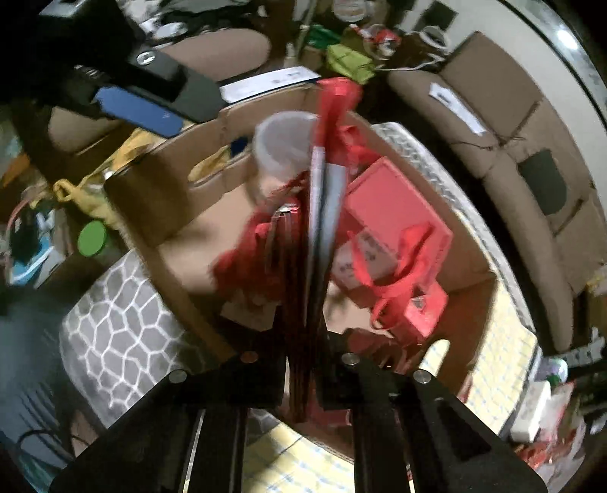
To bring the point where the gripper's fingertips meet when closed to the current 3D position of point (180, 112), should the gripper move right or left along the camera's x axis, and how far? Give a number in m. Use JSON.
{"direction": "left", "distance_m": 0.046}

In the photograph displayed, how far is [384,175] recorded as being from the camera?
22.7cm

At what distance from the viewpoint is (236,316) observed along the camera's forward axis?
0.231 meters

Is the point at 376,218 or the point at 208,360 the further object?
the point at 208,360

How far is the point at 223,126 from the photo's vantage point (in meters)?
0.197

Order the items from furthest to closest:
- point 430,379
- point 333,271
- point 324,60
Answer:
point 324,60 → point 333,271 → point 430,379

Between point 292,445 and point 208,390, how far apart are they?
248mm

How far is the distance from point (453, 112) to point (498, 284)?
906mm

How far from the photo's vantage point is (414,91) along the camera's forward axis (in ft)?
2.389

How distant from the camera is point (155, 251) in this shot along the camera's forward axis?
23.7 centimetres

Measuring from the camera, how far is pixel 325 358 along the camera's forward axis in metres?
0.082

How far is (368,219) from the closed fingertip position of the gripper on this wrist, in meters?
0.113

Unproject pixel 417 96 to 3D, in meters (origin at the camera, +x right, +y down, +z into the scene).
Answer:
(0.503, -0.655, 0.733)

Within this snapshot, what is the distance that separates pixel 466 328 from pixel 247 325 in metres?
0.245

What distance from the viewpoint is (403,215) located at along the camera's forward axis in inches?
8.44

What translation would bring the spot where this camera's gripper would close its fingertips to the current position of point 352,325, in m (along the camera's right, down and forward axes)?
(0.069, 0.059, 0.158)

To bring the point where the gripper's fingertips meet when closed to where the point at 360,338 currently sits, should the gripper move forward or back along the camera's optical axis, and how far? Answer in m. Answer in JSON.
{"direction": "forward", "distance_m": 0.116}

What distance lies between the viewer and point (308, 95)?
0.245 meters

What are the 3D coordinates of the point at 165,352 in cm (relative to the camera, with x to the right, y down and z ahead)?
(-15.6, 11.8, 22.3)

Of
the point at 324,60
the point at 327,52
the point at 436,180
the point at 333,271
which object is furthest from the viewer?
the point at 324,60

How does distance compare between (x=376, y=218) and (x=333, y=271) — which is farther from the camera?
(x=333, y=271)

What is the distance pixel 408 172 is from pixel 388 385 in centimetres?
23.2

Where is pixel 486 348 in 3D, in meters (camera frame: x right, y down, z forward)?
(0.388, 0.200, 0.334)

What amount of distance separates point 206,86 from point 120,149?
1.910ft

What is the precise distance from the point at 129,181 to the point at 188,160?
6.4 cm

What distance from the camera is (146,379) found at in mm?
203

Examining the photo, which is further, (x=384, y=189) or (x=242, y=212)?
(x=242, y=212)
